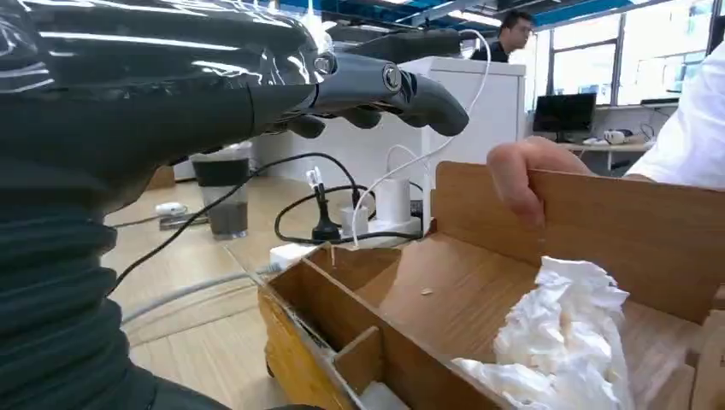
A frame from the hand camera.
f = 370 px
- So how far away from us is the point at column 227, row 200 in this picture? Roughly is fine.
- Approx. 0.53 metres.
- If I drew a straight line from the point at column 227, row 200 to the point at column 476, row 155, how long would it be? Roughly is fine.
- Approx. 0.35 metres.
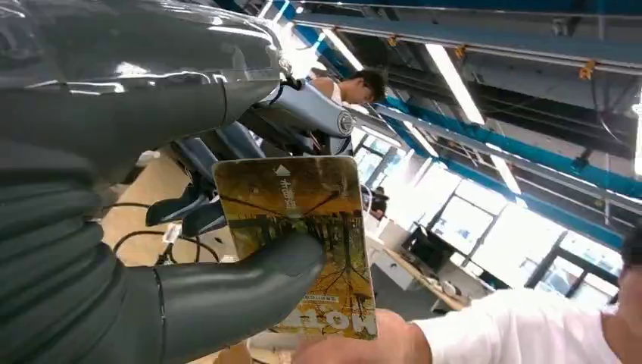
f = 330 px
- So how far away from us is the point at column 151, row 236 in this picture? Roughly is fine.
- Approx. 0.59 metres.
